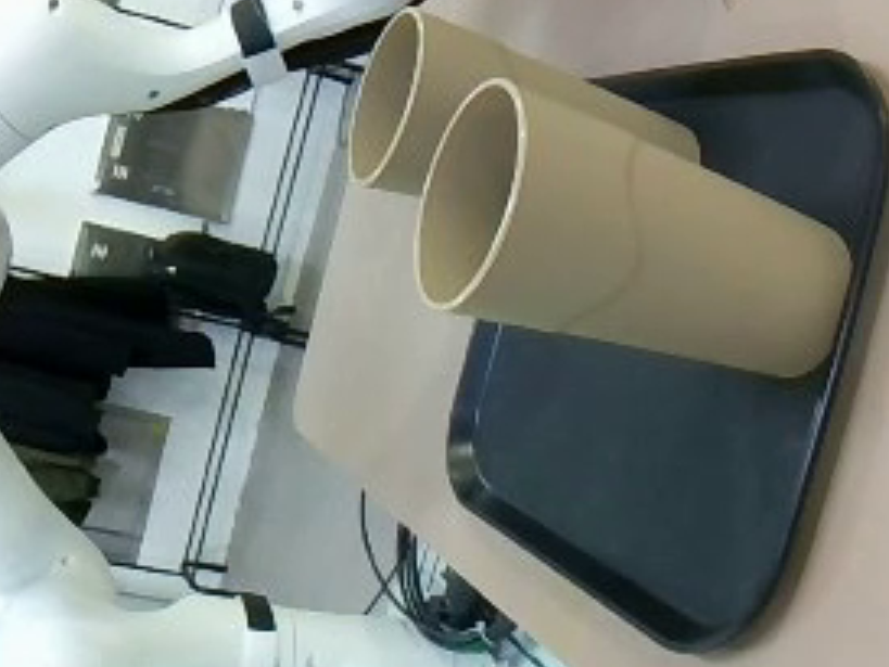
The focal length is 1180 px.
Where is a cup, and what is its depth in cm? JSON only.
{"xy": [564, 226], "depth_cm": 38.3}
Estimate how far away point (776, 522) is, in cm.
45.5
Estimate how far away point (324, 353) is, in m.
1.089
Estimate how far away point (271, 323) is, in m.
4.199
